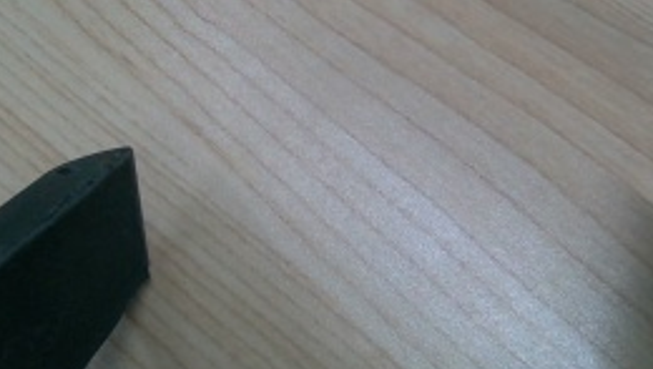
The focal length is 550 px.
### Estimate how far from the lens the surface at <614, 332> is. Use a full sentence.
The camera sees the surface at <614, 332> at a depth of 0.090 m.

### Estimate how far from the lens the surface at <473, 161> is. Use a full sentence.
The camera sees the surface at <473, 161> at a depth of 0.102 m.

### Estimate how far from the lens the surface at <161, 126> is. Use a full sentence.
The camera sees the surface at <161, 126> at a depth of 0.109 m.

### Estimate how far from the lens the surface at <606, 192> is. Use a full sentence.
The camera sees the surface at <606, 192> at a depth of 0.099 m.

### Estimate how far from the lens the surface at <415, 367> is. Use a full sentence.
The camera sees the surface at <415, 367> at a depth of 0.090 m.

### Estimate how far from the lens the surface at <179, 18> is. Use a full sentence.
The camera sees the surface at <179, 18> at a depth of 0.119 m.

